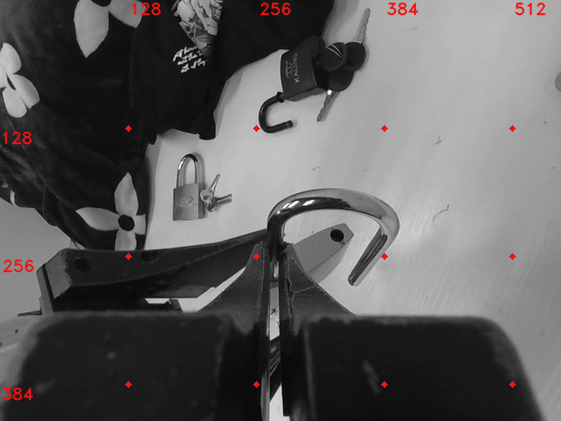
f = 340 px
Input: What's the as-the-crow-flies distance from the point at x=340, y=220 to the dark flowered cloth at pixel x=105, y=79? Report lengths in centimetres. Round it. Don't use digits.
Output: Forty-two centimetres
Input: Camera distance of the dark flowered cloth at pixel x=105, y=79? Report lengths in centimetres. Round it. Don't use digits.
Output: Fifty-two centimetres
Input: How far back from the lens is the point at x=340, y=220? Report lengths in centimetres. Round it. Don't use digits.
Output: Thirty-four centimetres
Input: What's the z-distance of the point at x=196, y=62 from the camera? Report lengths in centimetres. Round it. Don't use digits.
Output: Forty-two centimetres
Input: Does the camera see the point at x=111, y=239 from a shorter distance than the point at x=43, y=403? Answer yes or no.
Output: No
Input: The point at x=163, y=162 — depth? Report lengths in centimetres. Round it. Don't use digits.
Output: Fifty-eight centimetres
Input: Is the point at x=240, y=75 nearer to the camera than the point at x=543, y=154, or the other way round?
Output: The point at x=543, y=154
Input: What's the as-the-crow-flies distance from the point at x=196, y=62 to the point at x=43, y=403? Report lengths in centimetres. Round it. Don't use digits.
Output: Forty-five centimetres
